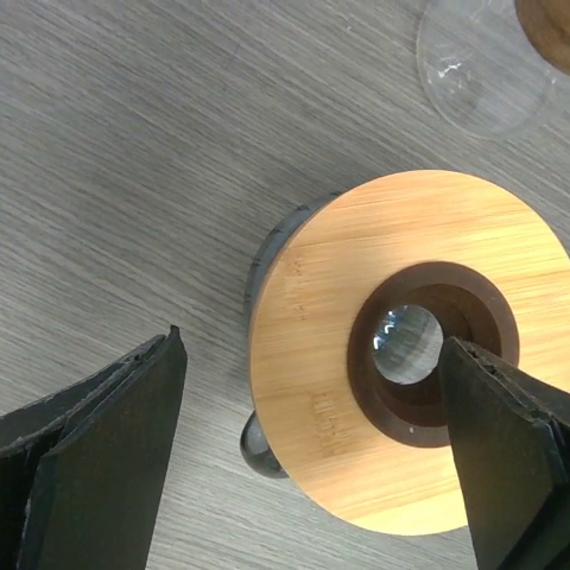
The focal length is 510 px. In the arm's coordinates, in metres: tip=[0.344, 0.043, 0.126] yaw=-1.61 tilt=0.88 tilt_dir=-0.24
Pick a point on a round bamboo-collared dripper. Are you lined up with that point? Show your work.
Round bamboo-collared dripper: at (321, 297)
Going straight down, the gripper lands at: (309, 346)
Error right in the picture ~ 0.004 m
Error up in the picture ~ 0.015 m
Picture right, in the arm's axes = (cos(yaw), sin(yaw)) = (cos(-1.61), sin(-1.61)) = (-0.039, -0.999)
Picture up, in the arm's axes = (-sin(yaw), cos(yaw)) = (0.999, -0.039)
Move = error right * picture right + error up * picture up = 0.004 * (-0.039, -0.999) + 0.015 * (0.999, -0.039) = (0.015, -0.005) m
Target = tip + move = (0.344, 0.043) + (0.015, -0.005) = (0.359, 0.038) m
Length of the move = sqrt(0.015**2 + (-0.005)**2) = 0.016 m
Lined up (within 0.02 m)? 0.016 < 0.02, so yes
